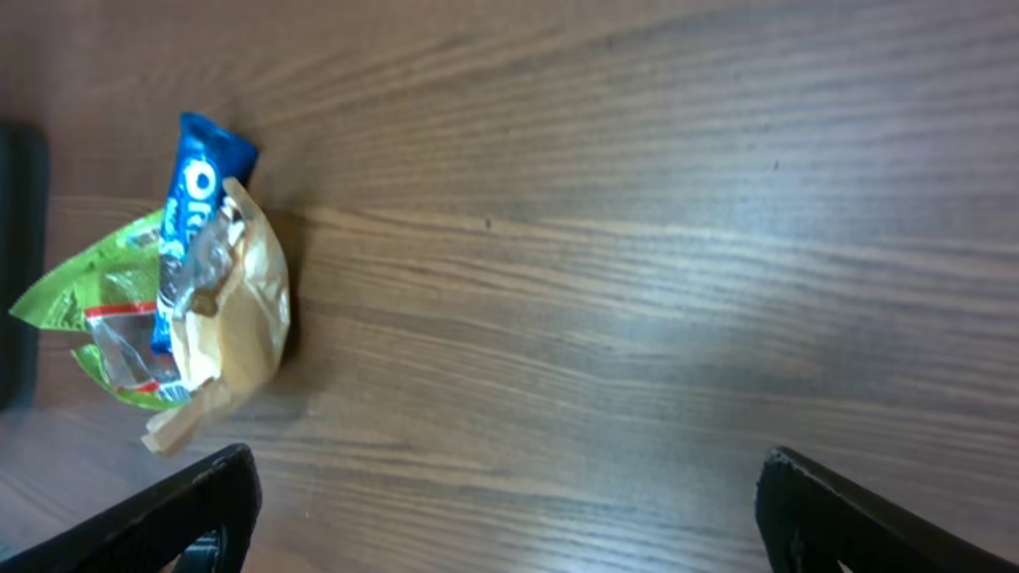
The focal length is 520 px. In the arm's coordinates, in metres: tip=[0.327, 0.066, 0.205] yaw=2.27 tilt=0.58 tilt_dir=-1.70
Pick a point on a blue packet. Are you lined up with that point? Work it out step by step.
Blue packet: at (217, 158)
Spot straight below the gripper: (662, 342)
Gap right in the image ≈ -0.339 m
Gap up in the image ≈ 0.130 m
Image right, in the arm's axes = (cos(yaw), sin(yaw)) = (cos(2.27), sin(2.27)) = (-0.644, 0.765)
Image up, in the arm's axes = (-sin(yaw), cos(yaw)) = (-0.765, -0.644)
Move = gap right · image right + gap up · image up = -0.339 · (-0.644, 0.765) + 0.130 · (-0.765, -0.644) = (0.119, -0.343) m
New position = tip + move = (0.327, 0.066) + (0.119, -0.343) = (0.446, -0.277) m
Length of the move = √(0.119² + (-0.343)²) = 0.363 m
Lined up (within 0.02 m)? 0.363 ≥ 0.02, so no
